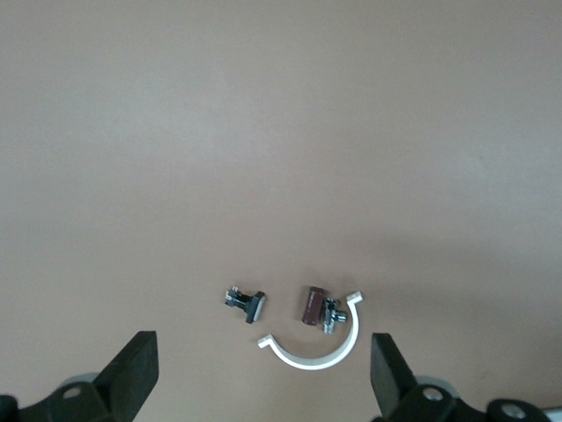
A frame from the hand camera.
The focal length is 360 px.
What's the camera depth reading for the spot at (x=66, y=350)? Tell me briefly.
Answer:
Estimated at 0.678 m.
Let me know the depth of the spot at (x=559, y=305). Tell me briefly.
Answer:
0.613 m.
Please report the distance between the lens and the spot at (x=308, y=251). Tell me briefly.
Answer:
0.632 m.
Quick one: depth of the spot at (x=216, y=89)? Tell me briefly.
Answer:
Somewhere near 0.616 m.
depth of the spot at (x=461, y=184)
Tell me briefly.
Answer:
That's 0.604 m.
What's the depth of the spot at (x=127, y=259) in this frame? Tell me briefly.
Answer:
That's 0.654 m.
